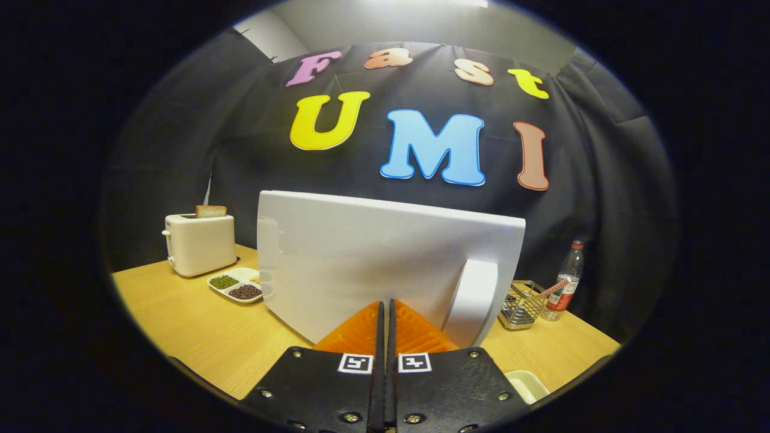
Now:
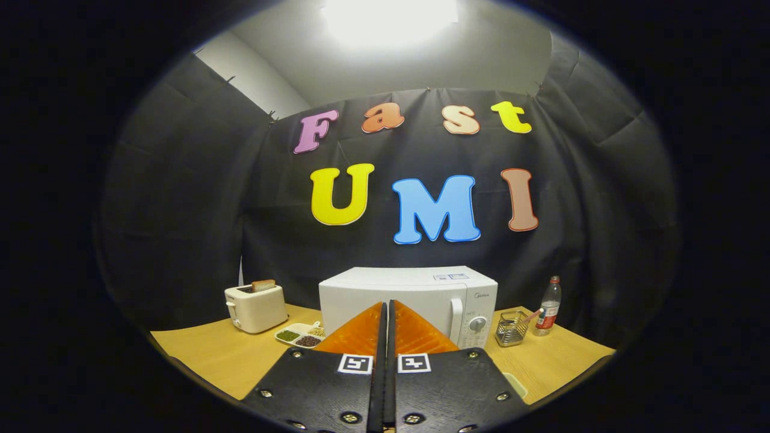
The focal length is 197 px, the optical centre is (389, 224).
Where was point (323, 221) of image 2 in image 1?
[301, 145]
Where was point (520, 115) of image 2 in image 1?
[537, 84]
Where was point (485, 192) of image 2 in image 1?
[495, 138]
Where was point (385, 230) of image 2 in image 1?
[372, 160]
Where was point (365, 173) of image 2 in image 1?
[358, 100]
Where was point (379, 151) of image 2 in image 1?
[378, 84]
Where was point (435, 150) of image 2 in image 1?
[442, 90]
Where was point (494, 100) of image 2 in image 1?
[512, 66]
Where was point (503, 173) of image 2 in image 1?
[516, 124]
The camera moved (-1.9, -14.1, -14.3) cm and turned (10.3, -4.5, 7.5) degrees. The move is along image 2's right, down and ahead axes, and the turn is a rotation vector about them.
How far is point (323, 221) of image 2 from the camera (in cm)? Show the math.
Match in image 1: (301, 145)
Lens distortion: too large to triangulate
Depth ≈ 82.4 cm
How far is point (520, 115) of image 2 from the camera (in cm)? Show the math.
Match in image 1: (537, 84)
Lens distortion: too large to triangulate
Depth ≈ 73.4 cm
